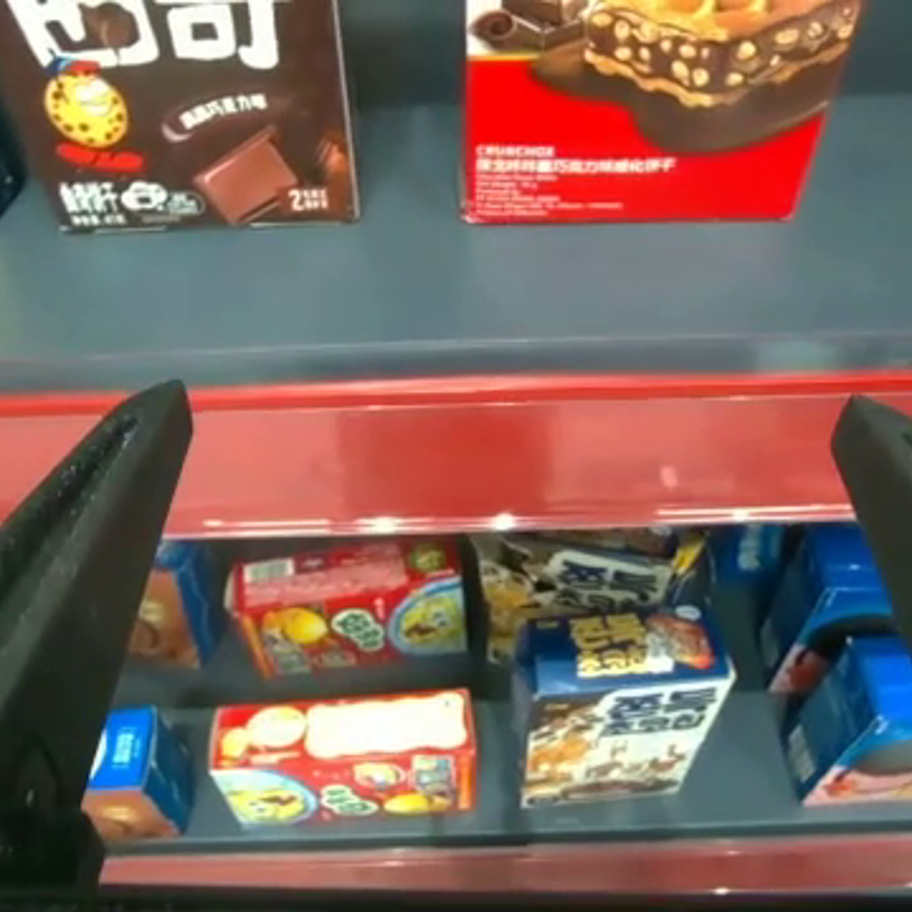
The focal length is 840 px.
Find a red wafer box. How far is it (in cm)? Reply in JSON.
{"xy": [649, 102], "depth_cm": 22.0}
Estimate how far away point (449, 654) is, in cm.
56.0
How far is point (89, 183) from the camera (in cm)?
24.1
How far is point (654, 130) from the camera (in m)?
0.226
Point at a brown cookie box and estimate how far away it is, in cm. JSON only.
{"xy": [168, 102], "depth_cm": 22.2}
